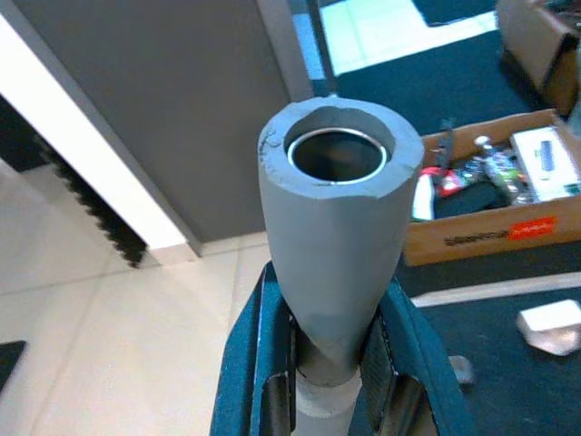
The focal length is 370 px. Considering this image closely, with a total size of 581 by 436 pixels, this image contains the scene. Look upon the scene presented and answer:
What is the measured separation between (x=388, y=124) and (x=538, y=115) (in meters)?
1.117

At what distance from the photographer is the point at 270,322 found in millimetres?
74

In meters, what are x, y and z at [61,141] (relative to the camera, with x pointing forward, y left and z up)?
(0.945, 0.587, 0.181)

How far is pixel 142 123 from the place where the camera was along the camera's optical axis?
0.944m

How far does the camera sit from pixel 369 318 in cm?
7.6

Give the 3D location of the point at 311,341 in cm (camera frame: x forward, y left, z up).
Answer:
(7.9, -0.5, -2.8)

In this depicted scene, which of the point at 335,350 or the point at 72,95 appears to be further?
the point at 72,95

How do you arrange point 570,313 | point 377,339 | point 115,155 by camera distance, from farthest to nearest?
1. point 115,155
2. point 570,313
3. point 377,339

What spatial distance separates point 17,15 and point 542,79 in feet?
4.508

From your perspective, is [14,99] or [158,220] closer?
[14,99]

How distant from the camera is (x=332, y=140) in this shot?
2.85 inches

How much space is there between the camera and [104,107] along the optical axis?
36.06 inches

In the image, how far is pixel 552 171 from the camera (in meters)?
0.902

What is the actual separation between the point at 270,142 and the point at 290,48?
814 millimetres

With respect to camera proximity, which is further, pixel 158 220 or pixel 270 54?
pixel 158 220

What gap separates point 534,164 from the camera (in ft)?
3.019

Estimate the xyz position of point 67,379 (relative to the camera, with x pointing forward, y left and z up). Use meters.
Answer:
(1.062, 0.643, -0.486)

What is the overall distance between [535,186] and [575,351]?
0.382 metres

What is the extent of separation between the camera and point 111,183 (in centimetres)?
104.2

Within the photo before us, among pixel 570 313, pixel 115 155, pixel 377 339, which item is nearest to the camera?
pixel 377 339

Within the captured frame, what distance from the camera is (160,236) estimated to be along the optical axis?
118.4 cm

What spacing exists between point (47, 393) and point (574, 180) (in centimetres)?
150.5
